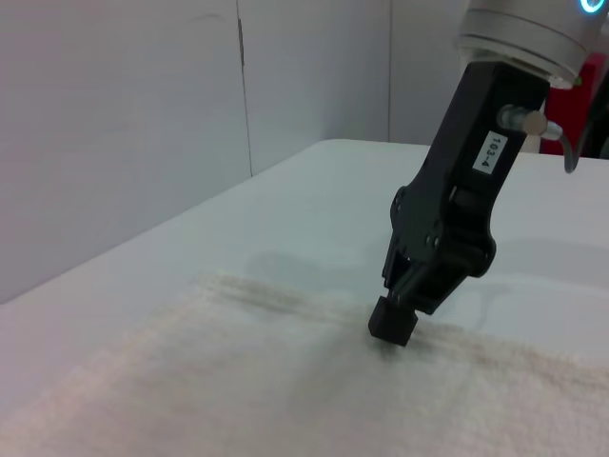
distance camera the spot at pixel <70, 151>
(Unit: inches) A rough figure will do. Answer in a sentence.

The depth is 18 inches.

From this vantage point, how far off is the towel seen at <239, 401>? (Unit: inches) A rough figure will do. Answer in a sentence.

I'd estimate 13 inches.

How far is the spot at pixel <158, 150> from where the picture was taken? (Unit: inches) A rough figure will do. Answer in a sentence.

It's roughly 21 inches from the lens.

I'm wondering how far the towel seen at <239, 401> is from the spot at pixel <366, 49>. (Unit: inches) A rough figure will do. Tell me briefly.

27 inches or so.

From this vantage point, how far off is the spot at pixel <442, 79>? (Unit: inches) A rough figure will do. Answer in a sentence.

It's 48 inches away.

Estimate the distance from the camera to the spot at pixel <292, 21>. (Unit: inches) A rough figure will do. Answer in a sentence.

The camera is 27 inches from the spot at pixel <292, 21>.

Say which is nearer to the lens: the spot at pixel <258, 135> or the spot at pixel <88, 36>. Answer in a sentence.

The spot at pixel <88, 36> is nearer the lens.

Estimate depth: the spot at pixel <366, 49>. (Unit: inches) A rough figure will do. Answer in a sentence.

It's 35 inches away.

